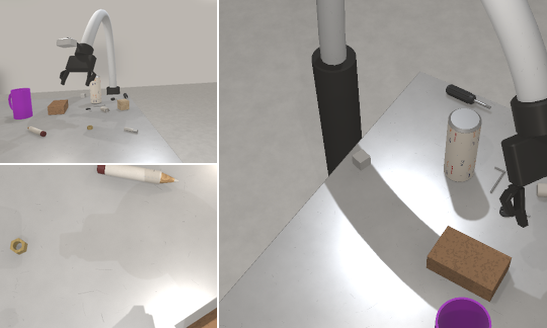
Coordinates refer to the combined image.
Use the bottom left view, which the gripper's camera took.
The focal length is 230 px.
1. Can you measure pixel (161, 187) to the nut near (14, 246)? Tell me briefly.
Roughly 0.191 metres in a straight line.
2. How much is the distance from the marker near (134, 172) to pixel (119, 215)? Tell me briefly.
Just about 0.054 metres.
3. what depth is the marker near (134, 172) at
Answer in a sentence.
It's roughly 0.279 metres from the lens.
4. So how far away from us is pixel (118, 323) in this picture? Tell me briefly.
Around 0.252 metres.
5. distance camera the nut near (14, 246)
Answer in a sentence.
The depth is 0.279 metres.
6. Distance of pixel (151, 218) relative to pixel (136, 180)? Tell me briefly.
roughly 0.054 metres
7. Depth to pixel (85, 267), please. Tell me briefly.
0.270 metres, roughly.
